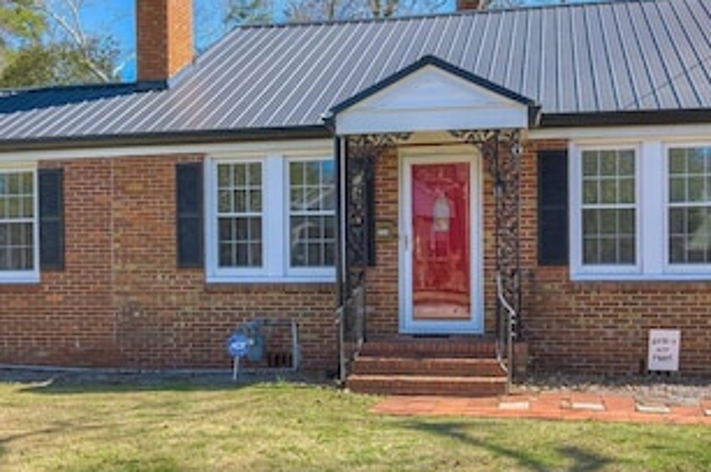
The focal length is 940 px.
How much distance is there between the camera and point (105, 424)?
7566 mm

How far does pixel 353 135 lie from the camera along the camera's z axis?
10317mm

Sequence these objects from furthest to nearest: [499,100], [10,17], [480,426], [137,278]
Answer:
[10,17] → [137,278] → [499,100] → [480,426]

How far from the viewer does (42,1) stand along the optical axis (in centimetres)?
3372

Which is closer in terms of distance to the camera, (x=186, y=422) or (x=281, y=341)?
(x=186, y=422)

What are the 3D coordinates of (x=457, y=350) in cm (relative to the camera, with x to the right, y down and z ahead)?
(106, 120, 985)

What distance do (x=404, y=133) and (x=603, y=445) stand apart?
14.9 ft

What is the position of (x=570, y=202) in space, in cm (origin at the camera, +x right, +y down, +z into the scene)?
(238, -36, 1057)

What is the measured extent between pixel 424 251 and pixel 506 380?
7.53 ft

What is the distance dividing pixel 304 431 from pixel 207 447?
0.88 metres

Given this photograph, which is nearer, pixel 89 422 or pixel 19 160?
pixel 89 422

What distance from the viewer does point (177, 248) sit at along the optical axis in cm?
1139

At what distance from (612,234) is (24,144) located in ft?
23.4

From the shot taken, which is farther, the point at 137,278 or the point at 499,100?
the point at 137,278

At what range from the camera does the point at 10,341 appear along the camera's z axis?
1193 centimetres

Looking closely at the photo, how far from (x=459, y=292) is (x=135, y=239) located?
3996mm

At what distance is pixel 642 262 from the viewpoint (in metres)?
10.5

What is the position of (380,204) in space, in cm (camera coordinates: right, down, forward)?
(29, -36, 1102)

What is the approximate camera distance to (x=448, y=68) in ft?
32.6

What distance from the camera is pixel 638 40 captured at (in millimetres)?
12487

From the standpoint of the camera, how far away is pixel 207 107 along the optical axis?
39.4 ft

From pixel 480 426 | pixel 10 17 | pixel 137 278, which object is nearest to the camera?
pixel 480 426

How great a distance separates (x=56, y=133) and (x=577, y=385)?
694 cm
